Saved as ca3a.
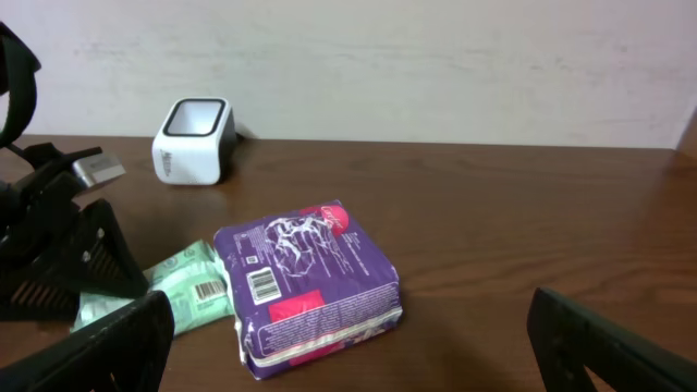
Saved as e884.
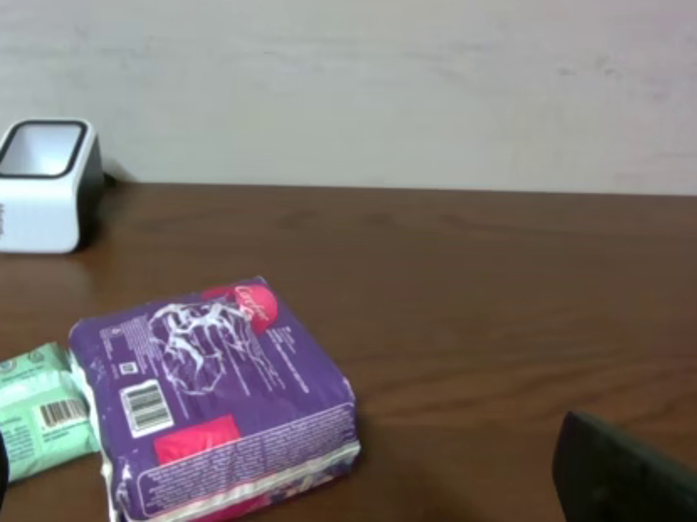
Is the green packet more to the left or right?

Left.

